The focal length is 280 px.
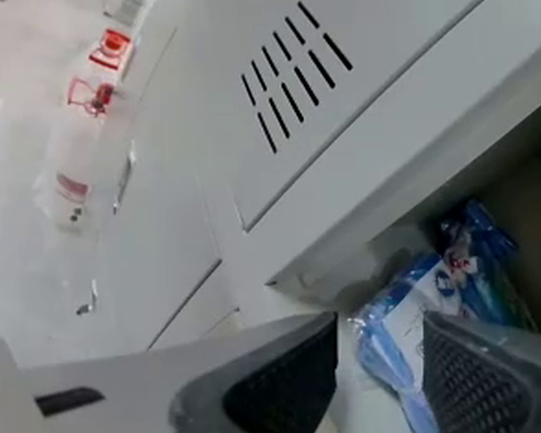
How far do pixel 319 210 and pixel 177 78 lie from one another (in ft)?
0.747

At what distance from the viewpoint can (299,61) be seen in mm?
128

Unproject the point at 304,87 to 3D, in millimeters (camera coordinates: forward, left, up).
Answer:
(125, -13, 61)

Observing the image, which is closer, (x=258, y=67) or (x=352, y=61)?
(x=352, y=61)

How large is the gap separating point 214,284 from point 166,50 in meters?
0.286

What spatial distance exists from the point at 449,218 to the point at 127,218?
1.401 ft

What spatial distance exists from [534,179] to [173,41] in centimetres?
52.9

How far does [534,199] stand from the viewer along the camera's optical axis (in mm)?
284

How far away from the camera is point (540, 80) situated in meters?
0.054

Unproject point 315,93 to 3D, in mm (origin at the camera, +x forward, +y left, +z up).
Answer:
(119, -18, 56)

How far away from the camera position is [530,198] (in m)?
0.288

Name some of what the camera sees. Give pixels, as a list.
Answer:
- blue-and-white packet (440, 288)

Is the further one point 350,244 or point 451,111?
point 350,244

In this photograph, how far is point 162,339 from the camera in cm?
28.2

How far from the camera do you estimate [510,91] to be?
2.35 inches

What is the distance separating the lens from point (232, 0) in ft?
0.623

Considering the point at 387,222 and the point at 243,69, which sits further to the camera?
the point at 243,69

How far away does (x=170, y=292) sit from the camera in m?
0.255
